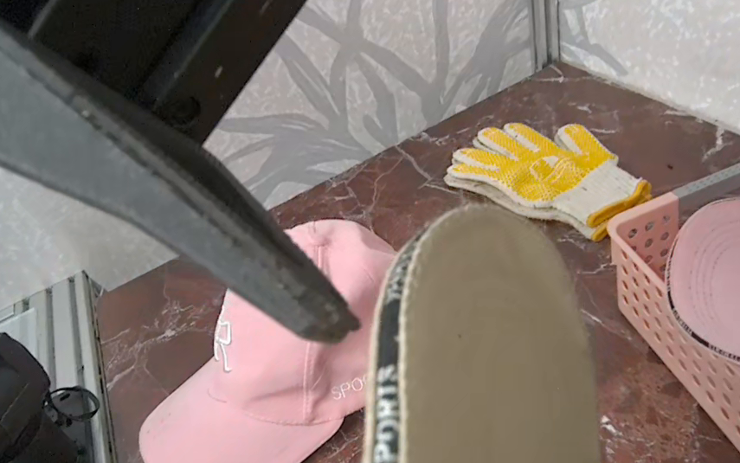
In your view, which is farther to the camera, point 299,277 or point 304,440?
point 304,440

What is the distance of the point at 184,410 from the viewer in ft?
1.648

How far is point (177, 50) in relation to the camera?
14.5cm

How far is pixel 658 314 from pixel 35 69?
427mm

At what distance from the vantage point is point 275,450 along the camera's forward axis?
459mm

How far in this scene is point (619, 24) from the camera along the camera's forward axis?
0.780 m

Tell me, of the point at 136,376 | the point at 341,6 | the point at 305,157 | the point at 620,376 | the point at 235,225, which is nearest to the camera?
the point at 235,225

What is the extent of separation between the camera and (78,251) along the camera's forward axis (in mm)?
767

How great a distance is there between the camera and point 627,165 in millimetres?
644

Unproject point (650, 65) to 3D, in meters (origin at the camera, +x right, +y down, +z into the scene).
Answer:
(0.359, -0.193, 0.756)

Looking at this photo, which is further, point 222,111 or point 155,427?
point 155,427

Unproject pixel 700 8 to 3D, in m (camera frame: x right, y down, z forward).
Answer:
(0.368, -0.226, 0.662)

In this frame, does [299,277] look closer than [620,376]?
Yes

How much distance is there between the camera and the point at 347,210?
722 mm

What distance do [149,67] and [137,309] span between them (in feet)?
1.951

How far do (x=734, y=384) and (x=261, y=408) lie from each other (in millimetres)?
337

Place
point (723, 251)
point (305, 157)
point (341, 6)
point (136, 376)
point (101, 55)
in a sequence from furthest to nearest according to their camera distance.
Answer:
point (305, 157) > point (341, 6) > point (136, 376) > point (723, 251) > point (101, 55)

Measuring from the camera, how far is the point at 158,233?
9.6 cm

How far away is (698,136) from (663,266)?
0.240m

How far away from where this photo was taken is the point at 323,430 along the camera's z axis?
46.2 cm

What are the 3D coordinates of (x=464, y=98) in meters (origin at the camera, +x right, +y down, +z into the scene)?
(0.145, -0.182, 0.910)

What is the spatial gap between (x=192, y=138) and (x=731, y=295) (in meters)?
0.367

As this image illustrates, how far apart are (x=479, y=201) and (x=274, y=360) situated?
0.326 meters
